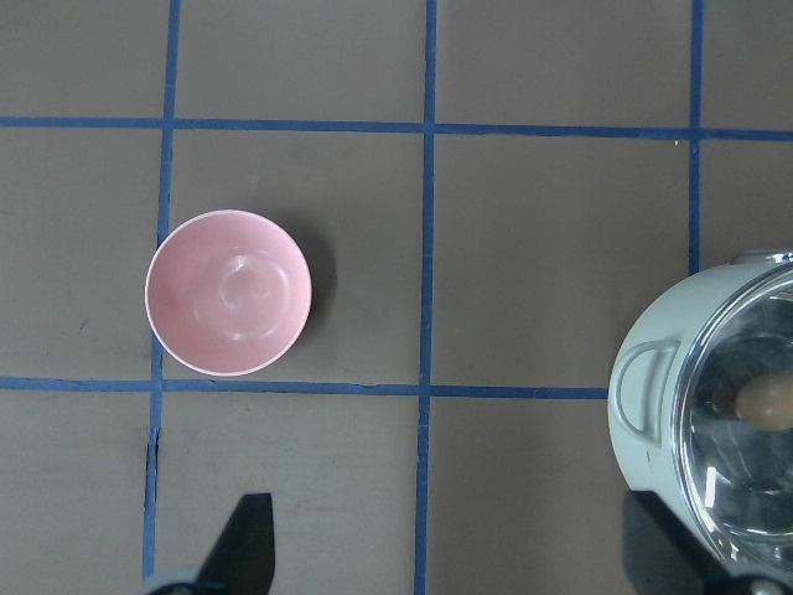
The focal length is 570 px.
> Please estimate how far the tan egg lies ahead of the gripper tips along its pointing axis. Report lengths in cm. Answer in a sentence.
For the fingertips to be even with the tan egg, the arm must advance 27.1 cm.
> Side offset from my fingertips to the tan egg? Report lengths in cm. Answer in a sentence.
For the fingers to line up with the tan egg, the hand should shift 26.5 cm to the right.
